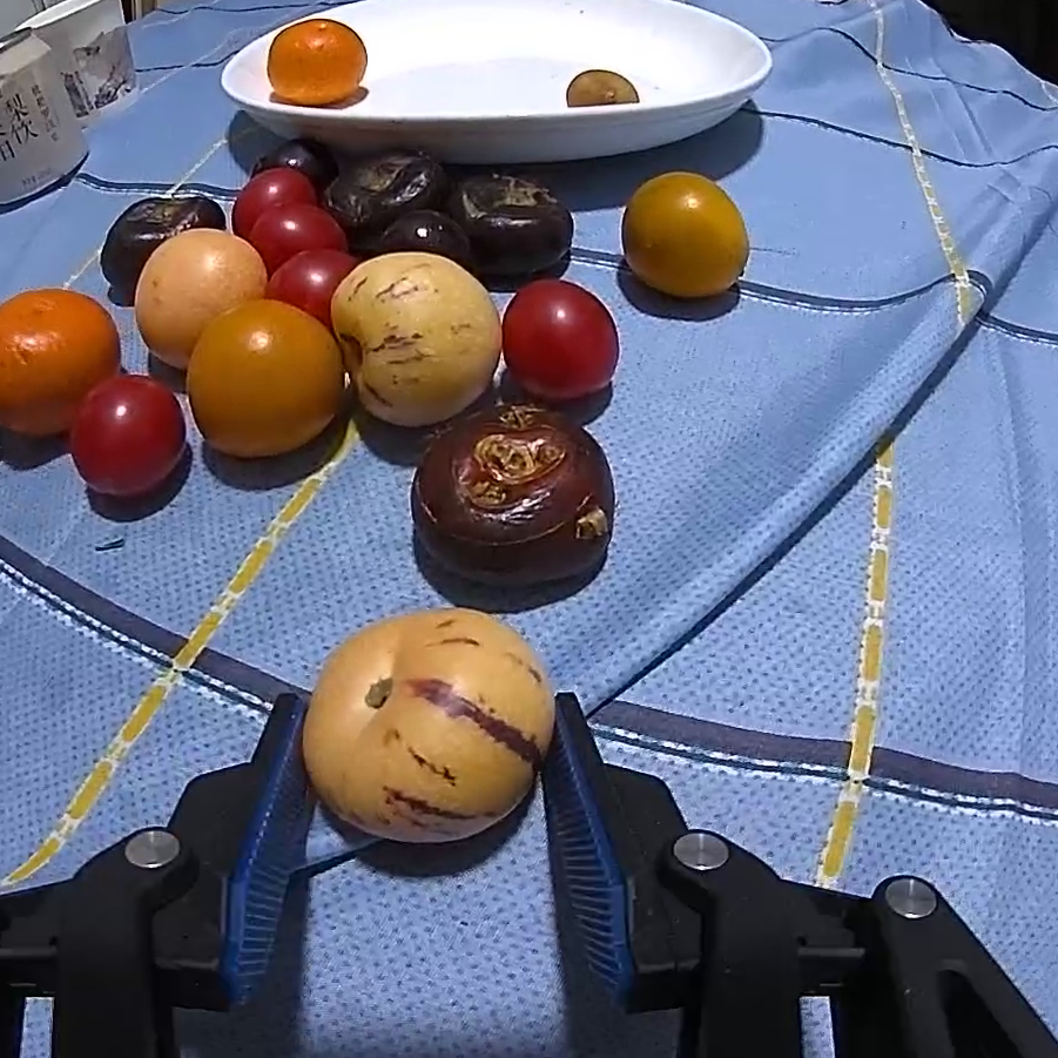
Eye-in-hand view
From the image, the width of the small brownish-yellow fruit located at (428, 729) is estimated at 0.038 metres.
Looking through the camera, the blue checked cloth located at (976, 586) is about 0.131 metres away.
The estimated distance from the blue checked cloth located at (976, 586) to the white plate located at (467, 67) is 0.335 metres.
